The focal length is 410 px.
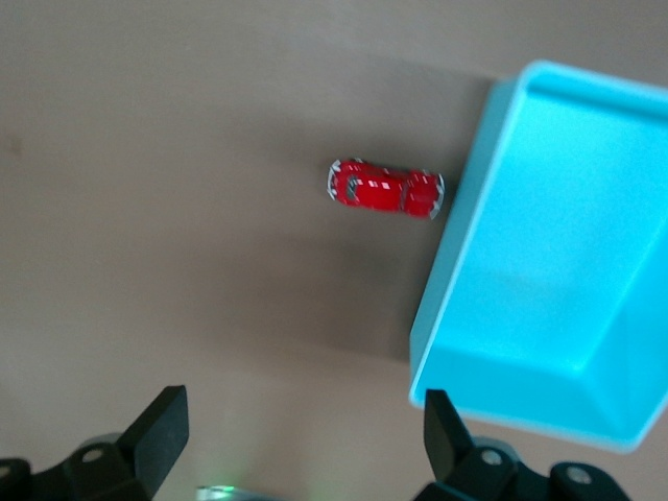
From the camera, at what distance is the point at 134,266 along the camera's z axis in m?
0.479

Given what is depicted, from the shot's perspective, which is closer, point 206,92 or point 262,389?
point 206,92

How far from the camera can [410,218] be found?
43.9cm

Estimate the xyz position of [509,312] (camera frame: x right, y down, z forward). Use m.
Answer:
(0.204, 0.071, 0.473)

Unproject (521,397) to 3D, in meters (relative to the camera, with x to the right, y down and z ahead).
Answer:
(0.202, 0.159, 0.439)

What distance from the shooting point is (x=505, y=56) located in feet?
1.228

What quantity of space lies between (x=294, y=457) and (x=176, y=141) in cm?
45.5

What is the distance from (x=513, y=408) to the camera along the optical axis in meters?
0.419

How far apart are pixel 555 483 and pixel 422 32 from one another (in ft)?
1.242

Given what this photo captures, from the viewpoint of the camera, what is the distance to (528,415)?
41.5cm

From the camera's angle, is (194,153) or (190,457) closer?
(194,153)

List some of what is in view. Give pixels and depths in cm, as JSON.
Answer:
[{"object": "toy", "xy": [386, 188], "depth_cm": 39.3}, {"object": "box", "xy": [553, 271], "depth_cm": 45.1}]

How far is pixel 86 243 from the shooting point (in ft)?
1.543

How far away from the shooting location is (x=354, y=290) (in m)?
0.474

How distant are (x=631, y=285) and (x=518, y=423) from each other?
0.204 metres

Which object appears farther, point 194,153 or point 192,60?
point 194,153

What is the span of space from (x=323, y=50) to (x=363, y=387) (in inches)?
15.67

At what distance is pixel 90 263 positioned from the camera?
0.480 meters
